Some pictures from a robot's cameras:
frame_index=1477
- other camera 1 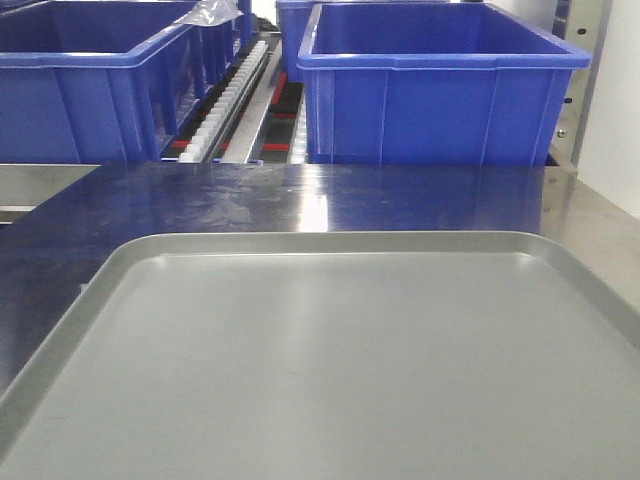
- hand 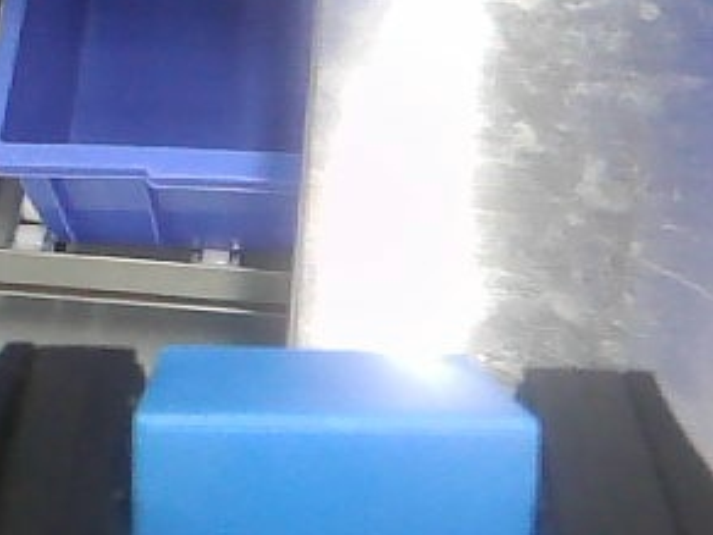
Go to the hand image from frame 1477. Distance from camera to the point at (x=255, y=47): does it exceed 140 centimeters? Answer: no
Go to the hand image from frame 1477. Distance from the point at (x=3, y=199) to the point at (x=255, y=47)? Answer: ~23.3 centimeters
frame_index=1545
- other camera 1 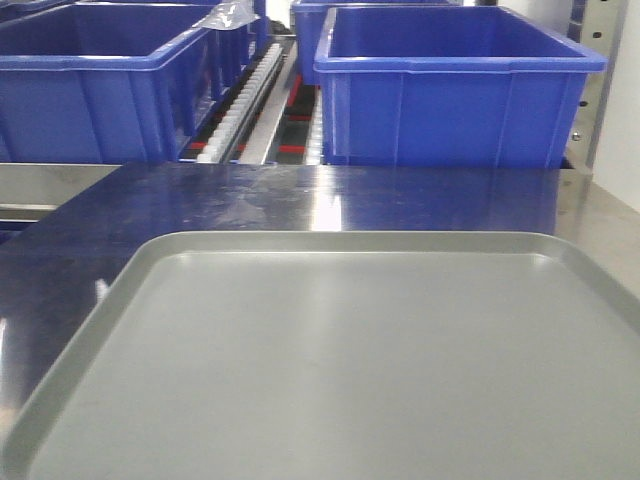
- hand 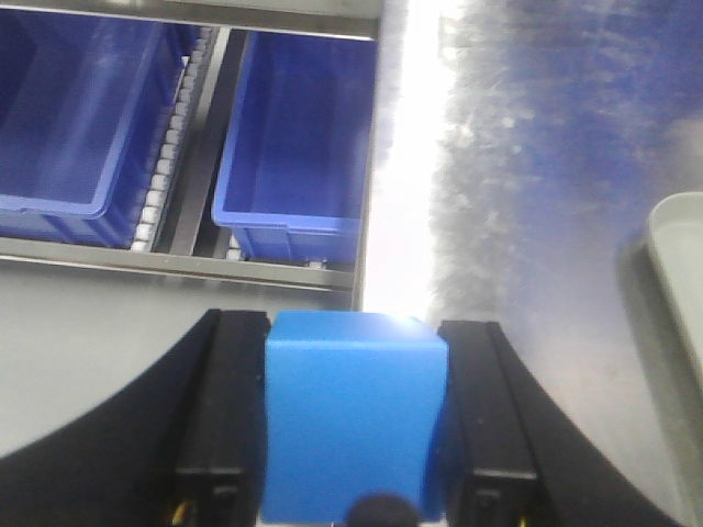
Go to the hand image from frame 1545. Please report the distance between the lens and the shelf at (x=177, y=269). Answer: ~92.4 centimeters
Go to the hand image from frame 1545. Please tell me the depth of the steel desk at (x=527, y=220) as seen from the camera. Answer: ~31.4 centimeters
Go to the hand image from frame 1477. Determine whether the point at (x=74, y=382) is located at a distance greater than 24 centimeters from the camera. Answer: no
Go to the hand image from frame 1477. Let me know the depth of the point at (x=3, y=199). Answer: ~94.6 centimeters
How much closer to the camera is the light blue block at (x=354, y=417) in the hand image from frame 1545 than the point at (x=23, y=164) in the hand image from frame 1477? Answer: 65.9 centimeters
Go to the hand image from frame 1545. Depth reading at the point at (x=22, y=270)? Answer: ~110.7 centimeters
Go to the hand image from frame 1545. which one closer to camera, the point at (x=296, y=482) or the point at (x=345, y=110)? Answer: the point at (x=296, y=482)
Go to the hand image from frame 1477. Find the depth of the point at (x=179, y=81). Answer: ~91.5 centimeters
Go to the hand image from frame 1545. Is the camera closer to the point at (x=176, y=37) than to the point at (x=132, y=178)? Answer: no
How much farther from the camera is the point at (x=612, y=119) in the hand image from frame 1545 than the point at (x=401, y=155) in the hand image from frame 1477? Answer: 6.1 centimeters
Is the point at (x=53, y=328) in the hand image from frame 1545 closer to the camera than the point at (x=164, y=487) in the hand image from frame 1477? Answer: no
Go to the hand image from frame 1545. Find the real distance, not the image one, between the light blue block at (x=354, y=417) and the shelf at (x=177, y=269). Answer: ~87.3 centimeters
